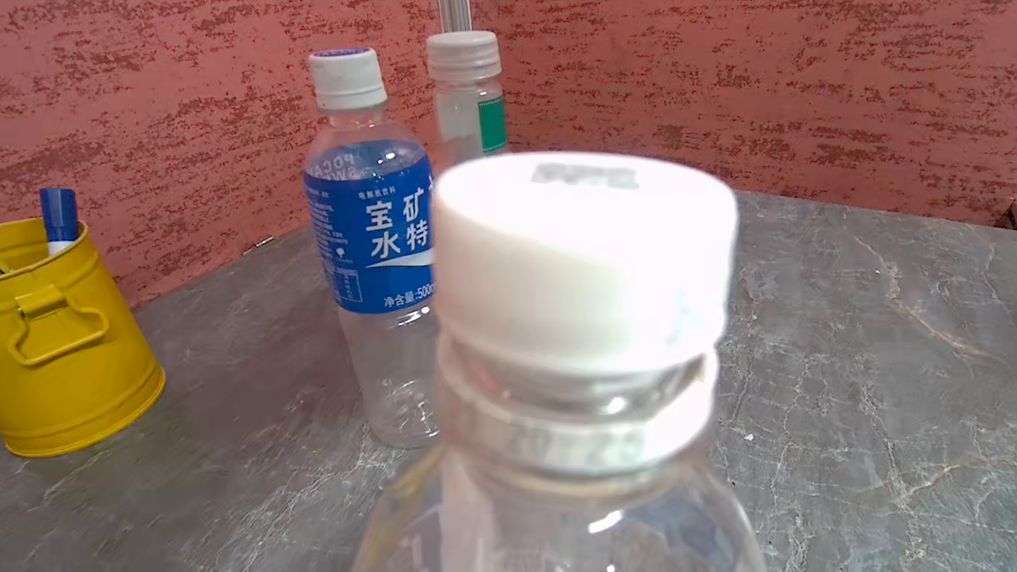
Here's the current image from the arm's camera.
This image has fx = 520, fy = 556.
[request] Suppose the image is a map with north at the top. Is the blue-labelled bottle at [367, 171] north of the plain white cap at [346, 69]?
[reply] no
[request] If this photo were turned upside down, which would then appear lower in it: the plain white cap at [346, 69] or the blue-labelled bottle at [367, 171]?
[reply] the plain white cap
